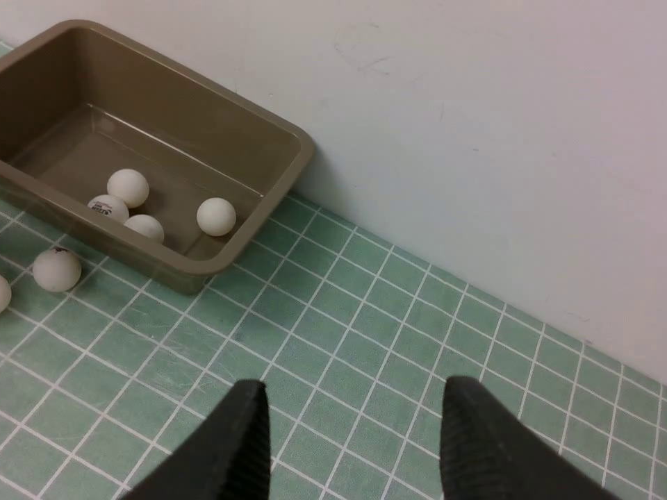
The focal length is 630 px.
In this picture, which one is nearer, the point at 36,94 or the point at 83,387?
the point at 83,387

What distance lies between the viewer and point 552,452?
8.5 centimetres

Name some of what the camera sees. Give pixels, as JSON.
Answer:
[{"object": "printed logo", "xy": [108, 207]}]

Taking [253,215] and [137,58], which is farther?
[137,58]

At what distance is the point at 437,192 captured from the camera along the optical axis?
0.656 m

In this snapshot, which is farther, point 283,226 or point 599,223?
point 283,226

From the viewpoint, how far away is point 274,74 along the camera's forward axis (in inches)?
25.23

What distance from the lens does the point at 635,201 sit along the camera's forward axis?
1.874ft

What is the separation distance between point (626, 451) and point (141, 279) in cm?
51.5

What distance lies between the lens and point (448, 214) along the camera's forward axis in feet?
2.201

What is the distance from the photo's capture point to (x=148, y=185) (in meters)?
0.656

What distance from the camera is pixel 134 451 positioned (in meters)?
0.511

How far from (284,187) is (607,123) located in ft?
0.956

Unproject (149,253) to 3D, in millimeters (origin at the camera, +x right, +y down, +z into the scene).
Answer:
(-152, 3, 521)

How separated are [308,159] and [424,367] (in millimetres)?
243

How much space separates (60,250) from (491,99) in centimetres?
40.6

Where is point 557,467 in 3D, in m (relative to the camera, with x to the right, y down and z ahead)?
(0.029, 0.029, 0.083)

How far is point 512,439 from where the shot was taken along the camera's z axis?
90 mm
